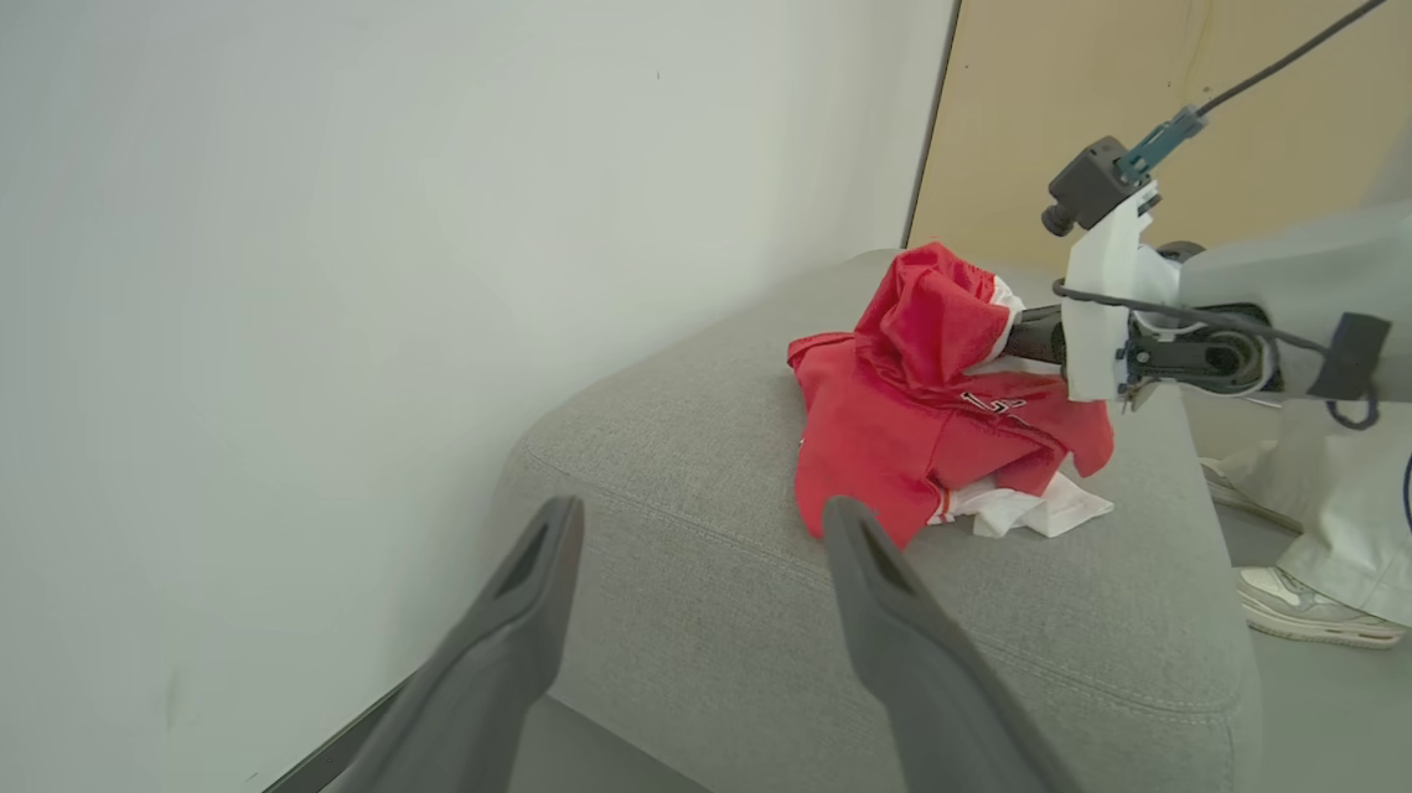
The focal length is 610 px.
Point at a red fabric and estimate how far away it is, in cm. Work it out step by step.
Pixel: (916, 429)
Endpoints: (883, 280), (962, 485)
Span in the image = √((962 − 883)² + (485 − 280)²) = 220 px
Physical span ≈ 13.3 cm
Distance = focal length × physical span / span in the image = 610 × 13.3 / 220 = 36.9 cm
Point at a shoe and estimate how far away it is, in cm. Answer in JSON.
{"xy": [1291, 611], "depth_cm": 78.7}
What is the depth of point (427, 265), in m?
0.468
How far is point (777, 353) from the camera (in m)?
0.587
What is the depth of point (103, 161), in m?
0.284
